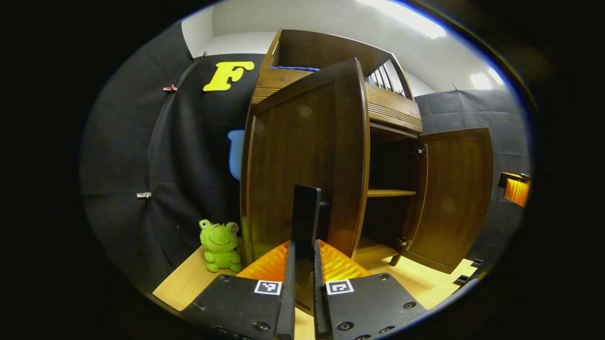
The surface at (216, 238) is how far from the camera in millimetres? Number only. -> 386
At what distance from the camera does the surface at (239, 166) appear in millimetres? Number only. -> 730
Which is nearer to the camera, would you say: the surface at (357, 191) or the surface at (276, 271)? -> surface at (276, 271)
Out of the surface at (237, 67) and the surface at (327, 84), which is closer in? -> surface at (327, 84)
